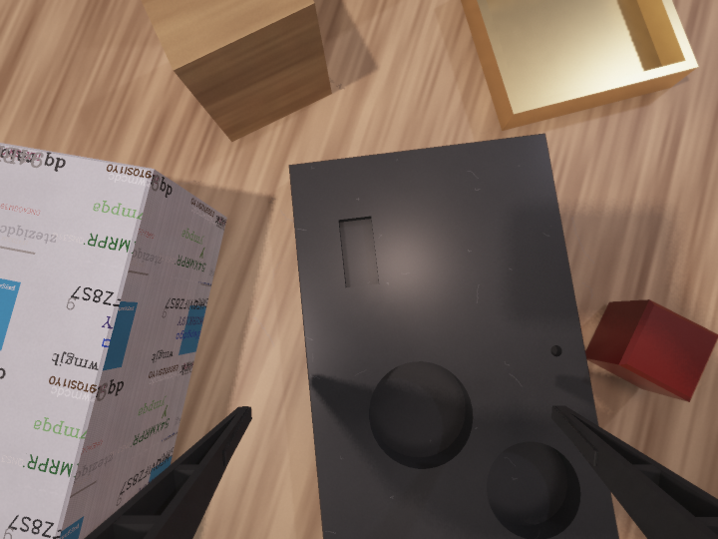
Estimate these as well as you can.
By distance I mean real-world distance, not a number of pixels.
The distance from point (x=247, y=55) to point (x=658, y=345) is 18.0cm.
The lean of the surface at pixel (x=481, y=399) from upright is 90 deg.
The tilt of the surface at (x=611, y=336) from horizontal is 90 deg.
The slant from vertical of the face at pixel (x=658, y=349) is 90 deg.
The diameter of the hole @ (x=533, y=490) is 3.5cm.
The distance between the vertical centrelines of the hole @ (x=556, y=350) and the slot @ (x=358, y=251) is 8.7cm.
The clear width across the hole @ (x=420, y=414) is 4.0cm.
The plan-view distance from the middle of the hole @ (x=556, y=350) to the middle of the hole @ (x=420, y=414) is 5.9cm.
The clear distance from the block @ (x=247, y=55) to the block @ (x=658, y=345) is 15.6cm.
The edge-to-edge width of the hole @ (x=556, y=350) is 0.4cm.
